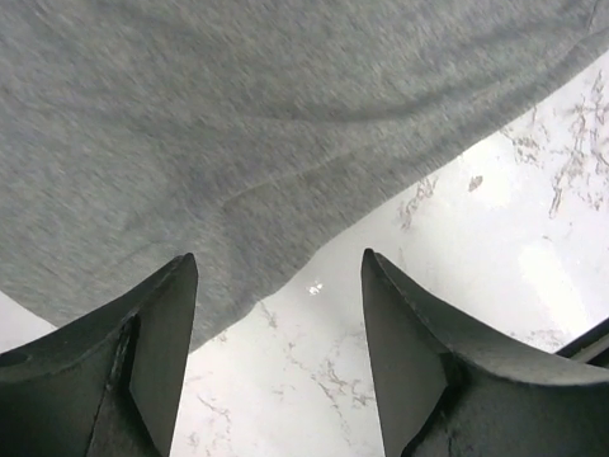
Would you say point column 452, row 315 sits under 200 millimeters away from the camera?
Yes.
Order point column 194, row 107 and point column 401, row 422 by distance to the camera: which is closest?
Point column 401, row 422.
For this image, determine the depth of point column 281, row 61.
250 millimeters.
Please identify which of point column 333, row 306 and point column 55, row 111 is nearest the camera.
Point column 55, row 111.
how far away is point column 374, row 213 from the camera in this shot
288 millimeters.
